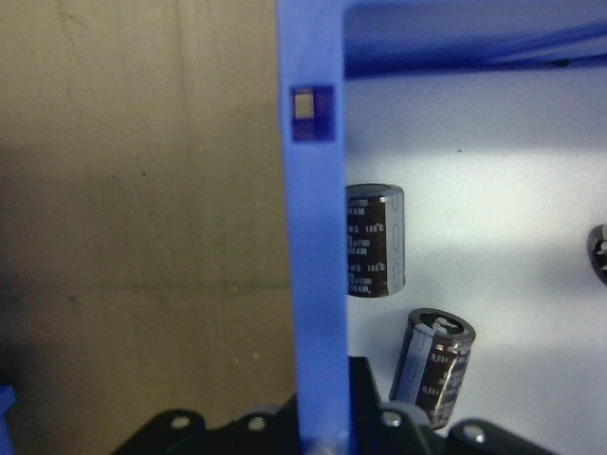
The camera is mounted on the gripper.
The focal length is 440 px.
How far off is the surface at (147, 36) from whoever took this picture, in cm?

Roughly 26.2 centimeters from the viewpoint.

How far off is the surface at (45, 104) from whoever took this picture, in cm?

Roughly 26.8 centimeters from the viewpoint.

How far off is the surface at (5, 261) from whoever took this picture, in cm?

Roughly 29.8 centimeters from the viewpoint.

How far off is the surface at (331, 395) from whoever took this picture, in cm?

Roughly 10.2 centimeters from the viewpoint.

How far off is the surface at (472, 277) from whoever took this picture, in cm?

Roughly 22.2 centimeters from the viewpoint.

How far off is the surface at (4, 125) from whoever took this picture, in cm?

Roughly 27.2 centimeters from the viewpoint.

